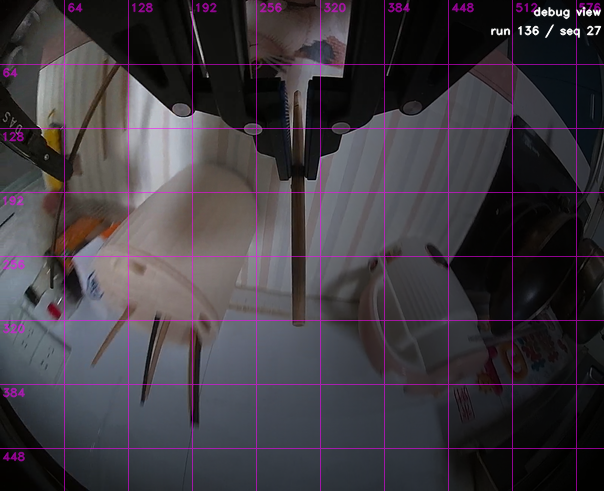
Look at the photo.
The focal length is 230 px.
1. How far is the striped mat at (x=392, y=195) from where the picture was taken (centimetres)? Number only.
33.5
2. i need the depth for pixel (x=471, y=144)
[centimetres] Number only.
27.5
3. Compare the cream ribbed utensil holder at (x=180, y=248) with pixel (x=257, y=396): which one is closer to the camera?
cream ribbed utensil holder at (x=180, y=248)
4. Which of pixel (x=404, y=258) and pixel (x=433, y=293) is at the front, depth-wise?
pixel (x=433, y=293)
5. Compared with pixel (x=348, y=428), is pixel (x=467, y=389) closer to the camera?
no
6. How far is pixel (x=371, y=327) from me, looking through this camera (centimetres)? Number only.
25.8
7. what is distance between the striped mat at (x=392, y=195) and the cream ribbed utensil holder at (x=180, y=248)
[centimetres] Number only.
29.9
